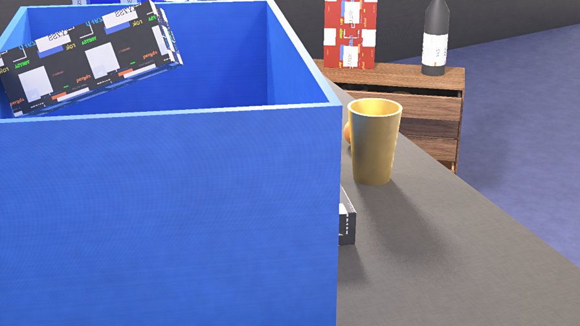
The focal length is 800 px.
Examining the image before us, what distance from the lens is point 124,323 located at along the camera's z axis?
676mm

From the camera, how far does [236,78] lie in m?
1.015

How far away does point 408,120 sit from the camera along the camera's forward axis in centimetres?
292.2

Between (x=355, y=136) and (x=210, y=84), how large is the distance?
19.4 centimetres

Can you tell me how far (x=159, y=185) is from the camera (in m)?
0.631

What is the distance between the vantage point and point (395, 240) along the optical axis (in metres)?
0.879

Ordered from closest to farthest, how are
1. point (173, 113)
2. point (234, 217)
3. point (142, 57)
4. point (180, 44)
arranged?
1. point (173, 113)
2. point (234, 217)
3. point (142, 57)
4. point (180, 44)

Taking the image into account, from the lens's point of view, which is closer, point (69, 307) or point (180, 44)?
point (69, 307)

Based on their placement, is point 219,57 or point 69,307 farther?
point 219,57

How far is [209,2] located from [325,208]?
0.407 metres

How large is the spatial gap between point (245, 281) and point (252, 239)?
41 mm

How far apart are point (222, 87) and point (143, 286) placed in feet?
1.332

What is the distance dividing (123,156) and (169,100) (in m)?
0.404

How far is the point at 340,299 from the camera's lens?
0.774 m

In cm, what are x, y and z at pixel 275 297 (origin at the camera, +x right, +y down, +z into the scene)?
(-1.3, 11.6, 68.9)

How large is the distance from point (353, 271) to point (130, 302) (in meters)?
0.249

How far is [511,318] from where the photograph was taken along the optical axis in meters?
0.745

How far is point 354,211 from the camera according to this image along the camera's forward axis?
0.857m

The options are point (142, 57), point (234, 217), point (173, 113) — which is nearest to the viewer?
point (173, 113)

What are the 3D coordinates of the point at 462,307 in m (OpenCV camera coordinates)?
(0.164, 0.137, 0.761)

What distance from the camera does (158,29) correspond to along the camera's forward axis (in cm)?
75.1

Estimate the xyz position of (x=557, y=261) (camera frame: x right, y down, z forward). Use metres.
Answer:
(0.280, 0.103, 0.840)

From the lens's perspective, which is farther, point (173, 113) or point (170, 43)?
point (170, 43)
